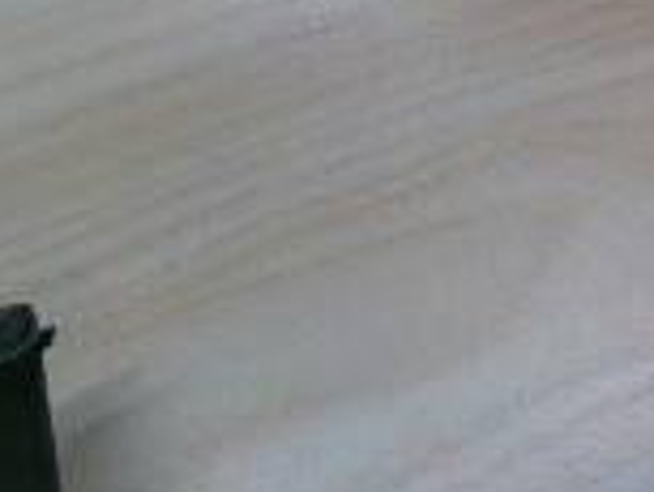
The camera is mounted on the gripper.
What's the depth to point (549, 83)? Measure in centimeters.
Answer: 12.1 cm.
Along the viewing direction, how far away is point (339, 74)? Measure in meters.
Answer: Depth: 0.124 m.
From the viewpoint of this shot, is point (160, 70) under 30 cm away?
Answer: Yes.
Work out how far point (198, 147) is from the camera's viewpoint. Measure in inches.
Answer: Depth: 4.7 in.
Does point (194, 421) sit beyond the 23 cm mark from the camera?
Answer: No.
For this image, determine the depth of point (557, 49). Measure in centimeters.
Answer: Somewhere near 12.4 cm.
